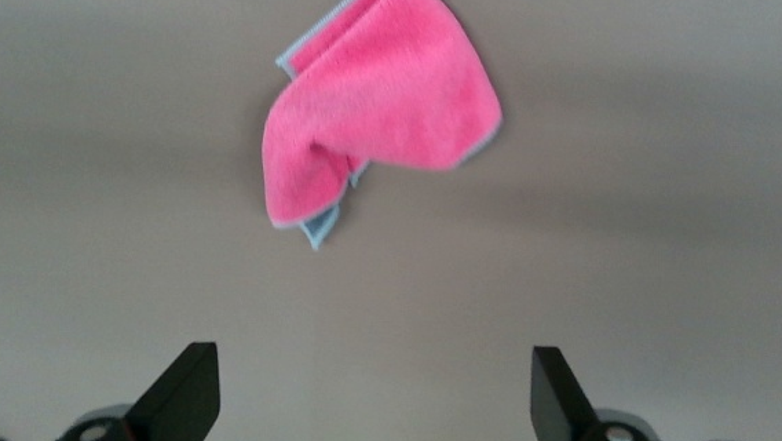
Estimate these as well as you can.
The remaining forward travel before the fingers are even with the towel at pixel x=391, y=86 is 22 centimetres.
